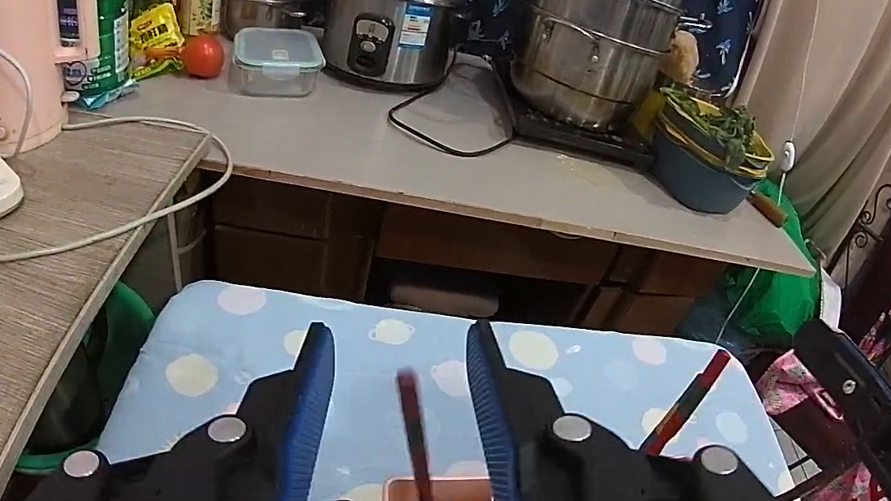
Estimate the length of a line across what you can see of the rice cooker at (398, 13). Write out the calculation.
True span ≈ 23.8 cm
Edge pixels: (328, 5), (460, 20)
Span in the image = sqrt((460 - 328)^2 + (20 - 5)^2) = 133 px
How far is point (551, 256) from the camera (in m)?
0.83
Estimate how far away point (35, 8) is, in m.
0.43
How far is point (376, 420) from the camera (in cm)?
40.0
